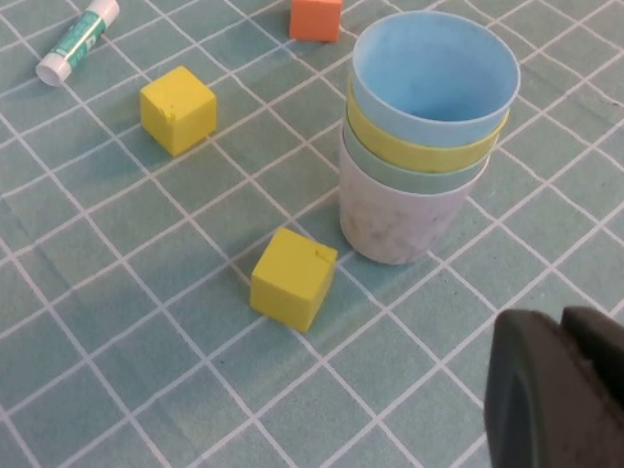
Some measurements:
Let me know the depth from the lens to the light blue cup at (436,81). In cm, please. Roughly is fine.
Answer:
Roughly 39cm.
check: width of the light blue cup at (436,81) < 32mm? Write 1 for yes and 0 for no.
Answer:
0
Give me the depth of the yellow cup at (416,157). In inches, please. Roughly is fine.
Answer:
That's 14in.
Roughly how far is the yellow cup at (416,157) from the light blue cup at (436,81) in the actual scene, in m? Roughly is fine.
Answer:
Approximately 0.06m.
